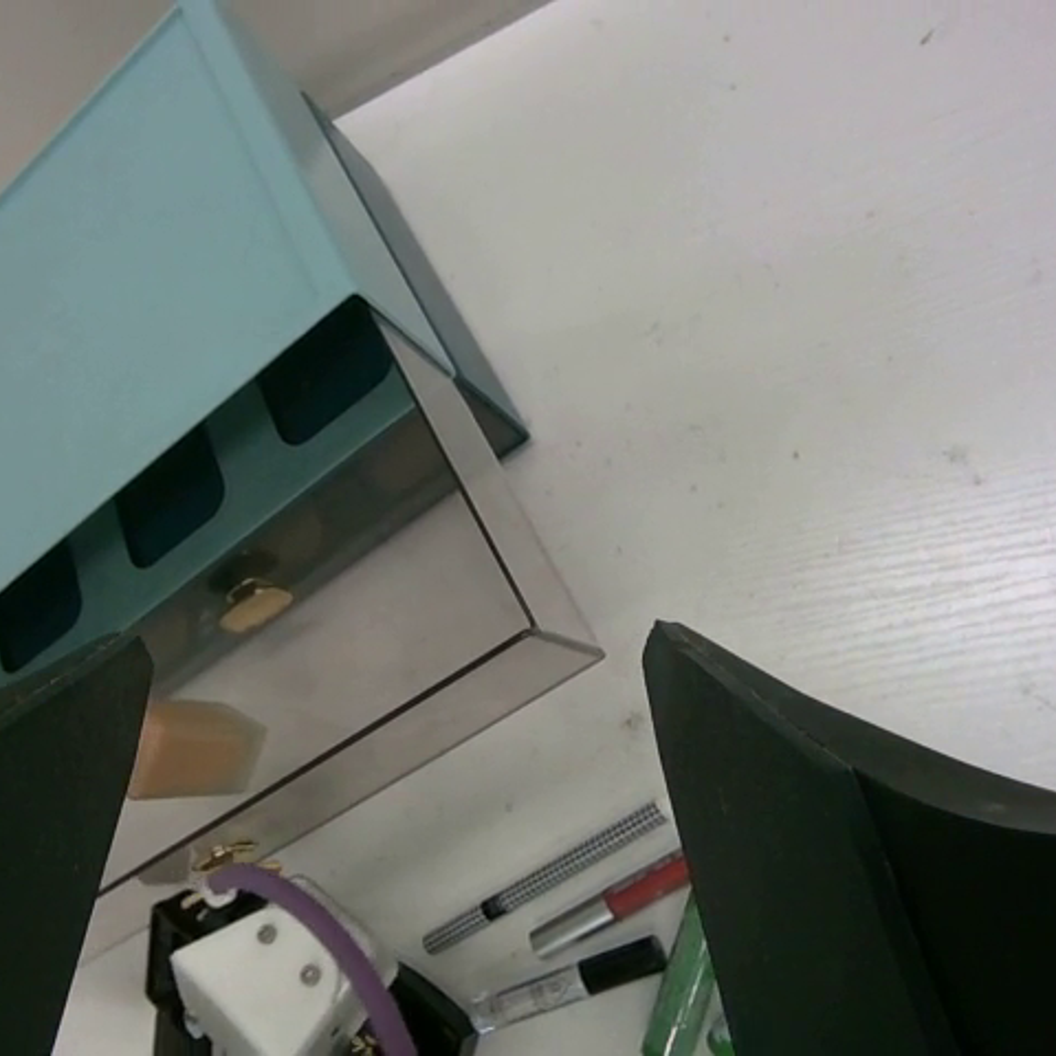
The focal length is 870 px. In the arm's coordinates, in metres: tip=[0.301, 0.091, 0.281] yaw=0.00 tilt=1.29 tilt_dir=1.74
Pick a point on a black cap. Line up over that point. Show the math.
Black cap: pixel (636, 958)
Where the gripper would land: (739, 773)
Gap right in the image ≈ -0.049 m
Gap up in the image ≈ -0.071 m
Image right, in the arm's axes = (cos(yaw), sin(yaw)) = (cos(0.00), sin(0.00)) = (1.000, 0.000)
Image up, in the arm's axes = (-sin(yaw), cos(yaw)) = (0.000, 1.000)
Move = gap right × image right + gap up × image up = -0.049 × (1.000, 0.000) + (-0.071) × (0.000, 1.000) = (-0.049, -0.071) m
Goal = tip + move = (0.301, 0.091) + (-0.049, -0.071) = (0.252, 0.020) m
Length of the move = √((-0.049)² + (-0.071)²) = 0.086 m
Lined up before moving (within 0.02 m)? 0.086 ≥ 0.02, so no
